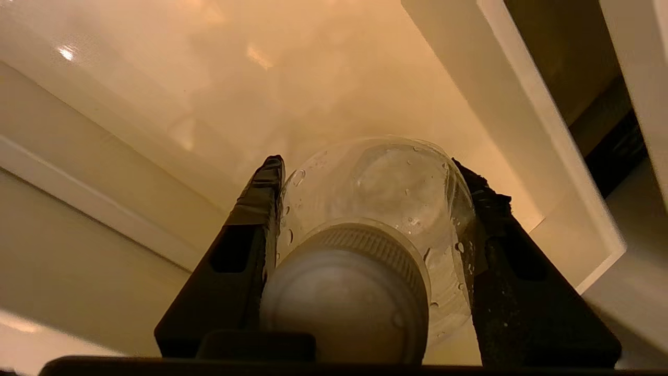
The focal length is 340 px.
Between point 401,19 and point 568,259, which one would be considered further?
point 568,259

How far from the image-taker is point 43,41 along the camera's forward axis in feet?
0.56

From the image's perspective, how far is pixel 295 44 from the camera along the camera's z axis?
0.663 feet

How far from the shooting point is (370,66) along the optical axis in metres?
0.22

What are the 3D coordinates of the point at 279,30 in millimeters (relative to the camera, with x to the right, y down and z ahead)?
(-33, -93, 197)

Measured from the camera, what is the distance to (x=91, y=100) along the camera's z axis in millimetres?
185

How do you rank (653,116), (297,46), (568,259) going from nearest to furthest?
(653,116)
(297,46)
(568,259)

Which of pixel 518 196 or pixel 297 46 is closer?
pixel 297 46

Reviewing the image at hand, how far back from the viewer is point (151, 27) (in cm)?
18.0

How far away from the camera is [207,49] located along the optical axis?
0.19m

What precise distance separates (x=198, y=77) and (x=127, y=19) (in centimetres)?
4.3

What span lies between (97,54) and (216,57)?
0.06 meters

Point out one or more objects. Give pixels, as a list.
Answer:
- water bottle [386,194]

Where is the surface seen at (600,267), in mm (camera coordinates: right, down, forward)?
(215, 63, 271)

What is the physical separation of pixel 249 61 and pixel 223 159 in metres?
0.06

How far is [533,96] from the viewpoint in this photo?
0.603 ft

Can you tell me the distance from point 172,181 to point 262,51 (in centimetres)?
9.7

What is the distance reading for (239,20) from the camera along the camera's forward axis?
190mm
